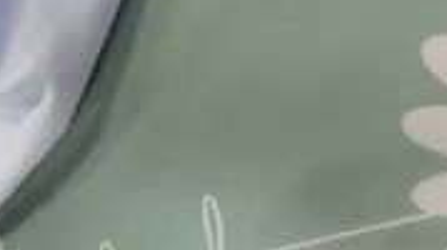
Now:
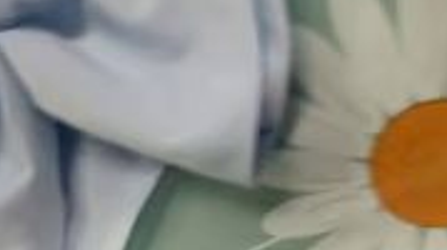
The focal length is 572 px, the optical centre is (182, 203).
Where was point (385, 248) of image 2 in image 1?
out of view
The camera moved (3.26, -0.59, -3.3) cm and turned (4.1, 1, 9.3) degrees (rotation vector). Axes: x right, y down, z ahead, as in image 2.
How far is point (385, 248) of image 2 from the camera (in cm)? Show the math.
Same point in image 1: out of view, so can't triangulate
Estimated depth ≈ 19.2 cm
